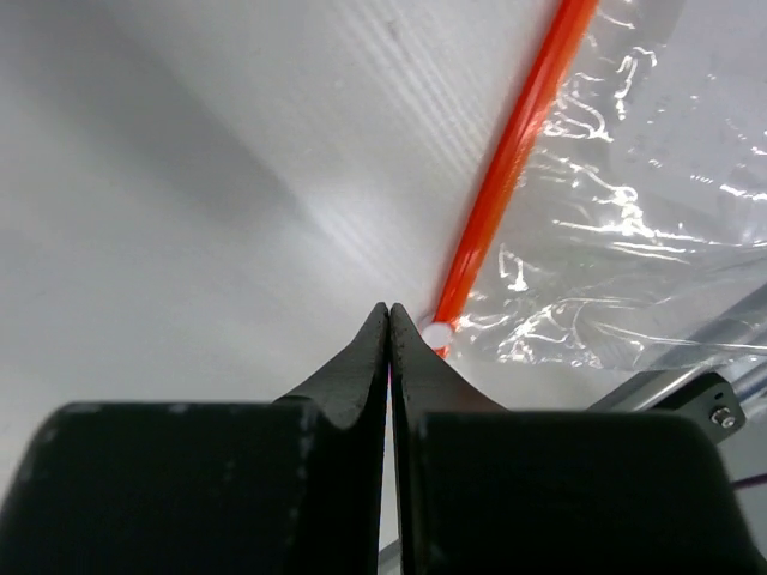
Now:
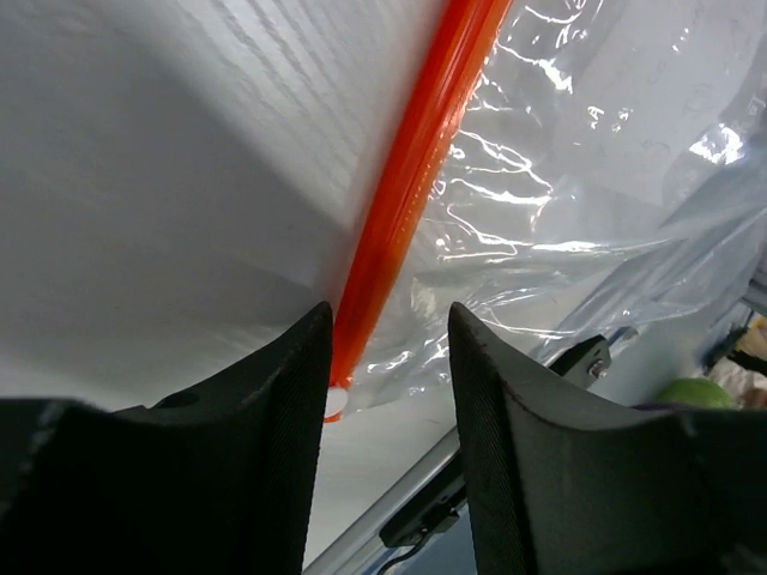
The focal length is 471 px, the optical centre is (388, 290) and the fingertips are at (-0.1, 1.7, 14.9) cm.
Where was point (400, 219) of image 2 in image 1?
[494, 205]
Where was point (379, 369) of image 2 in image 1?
[476, 323]
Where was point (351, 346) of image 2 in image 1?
[458, 293]
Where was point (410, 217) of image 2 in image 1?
[500, 204]
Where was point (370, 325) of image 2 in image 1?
[472, 279]
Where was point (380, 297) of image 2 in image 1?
[479, 258]
